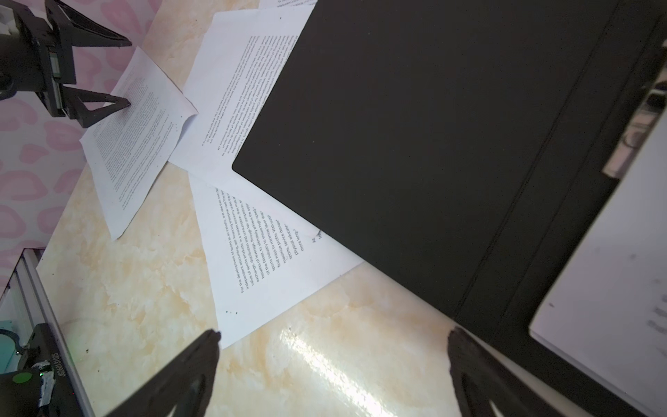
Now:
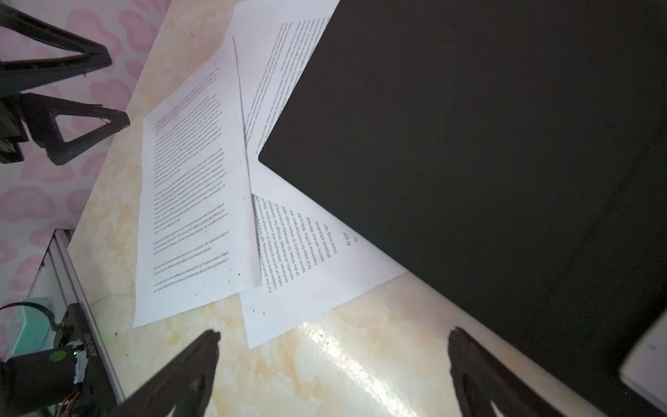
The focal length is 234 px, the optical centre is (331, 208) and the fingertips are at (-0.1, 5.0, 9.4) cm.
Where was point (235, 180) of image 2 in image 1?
[204, 187]
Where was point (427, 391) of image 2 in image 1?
[382, 368]
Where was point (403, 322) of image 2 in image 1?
[361, 308]
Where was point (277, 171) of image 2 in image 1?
[253, 180]
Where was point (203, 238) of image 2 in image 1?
[177, 246]
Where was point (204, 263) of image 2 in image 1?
[178, 270]
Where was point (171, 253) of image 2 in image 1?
[145, 263]
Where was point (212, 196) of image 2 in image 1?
[183, 203]
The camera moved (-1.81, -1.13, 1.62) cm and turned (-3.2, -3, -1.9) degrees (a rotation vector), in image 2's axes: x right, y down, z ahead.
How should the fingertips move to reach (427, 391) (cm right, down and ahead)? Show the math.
Same point in image 1: (382, 368)
Lens distortion: small
Without the rotation = (382, 368) rotated by (3.2, 3, 1.9) degrees = (388, 353)
Shift in x = 388 - 427 = -39 px
Pixels from centre = 388 - 331 = 57 px
Depth = (focal length * move right - pixels from centre * move ahead) / shift = (234 * (-1.81) - 57 * 1.62) / (-39) = (-423.54 - 92.34) / (-39) = -515.88 / (-39) = 13.2 cm
Right of the camera ~ 5.4 cm
Down from the camera ~ 9.7 cm
From the fingertips = (right, down, depth) - fingertips = (5.4, 9.7, 13.2) - (-0.1, 5.0, 9.4) = (5.5, 4.7, 3.8) cm
Would the fingertips close on that exact spot? no
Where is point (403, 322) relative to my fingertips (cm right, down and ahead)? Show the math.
Same point in image 1: (361, 308)
Lens distortion: small
Without the rotation = (361, 308) rotated by (3.2, 3, 1.9) degrees = (370, 295)
Shift in x = 370 - 403 = -33 px
Pixels from centre = 370 - 331 = 39 px
Depth = (focal length * move right - pixels from centre * move ahead) / shift = (234 * (-1.81) - 39 * 1.62) / (-33) = (-423.54 - 63.18) / (-33) = -486.72 / (-33) = 14.7 cm
Right of the camera ~ 4.6 cm
Down from the camera ~ 6.7 cm
From the fingertips = (right, down, depth) - fingertips = (4.6, 6.7, 14.7) - (-0.1, 5.0, 9.4) = (4.7, 1.7, 5.3) cm
Would the fingertips close on that exact spot? no
